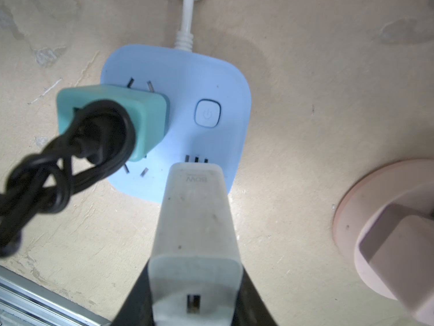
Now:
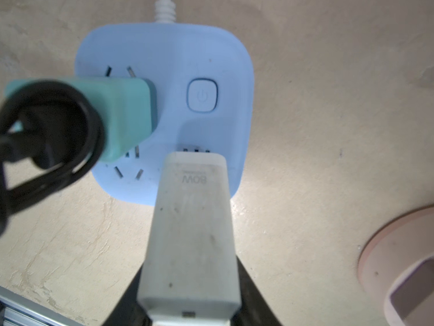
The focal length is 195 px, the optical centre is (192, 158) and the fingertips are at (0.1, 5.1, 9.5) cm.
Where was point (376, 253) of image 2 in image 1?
[347, 208]
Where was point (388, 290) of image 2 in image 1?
[357, 239]
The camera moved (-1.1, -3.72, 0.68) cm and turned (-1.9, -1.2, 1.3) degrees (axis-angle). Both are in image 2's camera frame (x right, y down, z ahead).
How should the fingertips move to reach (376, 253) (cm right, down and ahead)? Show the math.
In image 1: (347, 208)
Lens distortion: small
With the camera's turn undone = (347, 208) rotated by (1.9, 1.2, -1.3) degrees = (354, 198)
Disparity in y = 198 − 253 = -55 px
Pixels from centre = 198 − 158 = 40 px
Depth = (focal length × move down − pixels from centre × move ahead) ÷ disparity = (195 × (-3.72) − 40 × 0.68) ÷ (-55) = (-725.4 − 27.2) ÷ (-55) = -752.6 ÷ (-55) = 13.7 cm
Right of the camera ≈ 13.0 cm
Down from the camera ≈ 6.2 cm
From the fingertips = (right, down, depth) − fingertips = (13.0, 6.2, 13.7) − (0.1, 5.1, 9.5) = (12.9, 1.1, 4.2) cm
Between the fingers? no
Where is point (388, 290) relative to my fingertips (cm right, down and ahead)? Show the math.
In image 1: (357, 239)
Lens distortion: small
With the camera's turn undone = (357, 239) rotated by (1.9, 1.2, -1.3) degrees = (364, 229)
Disparity in y = 229 − 290 = -61 px
Pixels from centre = 229 − 158 = 71 px
Depth = (focal length × move down − pixels from centre × move ahead) ÷ disparity = (195 × (-3.72) − 71 × 0.68) ÷ (-61) = (-725.4 − 48.28) ÷ (-61) = -773.68 ÷ (-61) = 12.7 cm
Right of the camera ≈ 12.8 cm
Down from the camera ≈ 8.0 cm
From the fingertips = (right, down, depth) − fingertips = (12.8, 8.0, 12.7) − (0.1, 5.1, 9.5) = (12.7, 2.9, 3.2) cm
Between the fingers? no
